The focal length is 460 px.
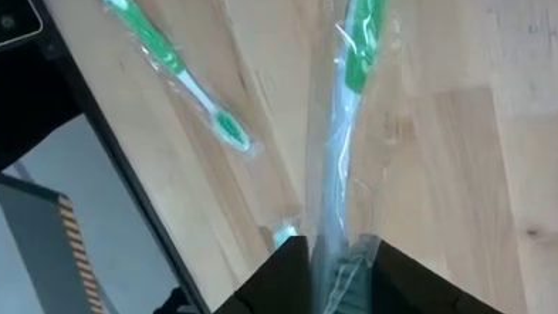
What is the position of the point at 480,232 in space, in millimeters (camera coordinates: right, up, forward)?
(122, -45, 272)

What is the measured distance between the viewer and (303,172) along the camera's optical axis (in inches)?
12.15

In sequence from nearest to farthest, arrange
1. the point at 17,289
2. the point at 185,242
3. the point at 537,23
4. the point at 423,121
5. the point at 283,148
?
the point at 537,23 < the point at 423,121 < the point at 283,148 < the point at 185,242 < the point at 17,289

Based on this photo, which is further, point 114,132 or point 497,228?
point 114,132

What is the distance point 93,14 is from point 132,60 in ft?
0.126

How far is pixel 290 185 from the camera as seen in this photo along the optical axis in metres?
0.318

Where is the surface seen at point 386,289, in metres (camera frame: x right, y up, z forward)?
(0.020, -0.025, 0.085)

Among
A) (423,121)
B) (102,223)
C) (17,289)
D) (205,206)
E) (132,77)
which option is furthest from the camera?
(17,289)

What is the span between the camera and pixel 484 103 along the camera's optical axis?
0.773ft

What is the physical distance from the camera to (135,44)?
31.6cm

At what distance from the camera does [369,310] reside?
9.2 cm

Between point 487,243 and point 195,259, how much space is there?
0.798ft

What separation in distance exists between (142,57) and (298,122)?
0.385 feet

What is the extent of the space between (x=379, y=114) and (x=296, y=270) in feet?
0.638

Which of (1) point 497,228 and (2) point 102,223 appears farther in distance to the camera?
(2) point 102,223

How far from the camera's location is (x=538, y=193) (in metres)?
0.245

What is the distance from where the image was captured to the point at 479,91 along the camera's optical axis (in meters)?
0.234

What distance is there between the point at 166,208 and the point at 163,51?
14.0cm

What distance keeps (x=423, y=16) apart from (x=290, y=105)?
9.5 cm

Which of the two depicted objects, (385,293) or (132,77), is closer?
(385,293)

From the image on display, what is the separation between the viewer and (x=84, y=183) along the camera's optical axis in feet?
6.077

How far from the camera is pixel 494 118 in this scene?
23.7 cm

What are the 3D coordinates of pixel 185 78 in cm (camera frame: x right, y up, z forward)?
(-6.1, 5.1, 30.9)
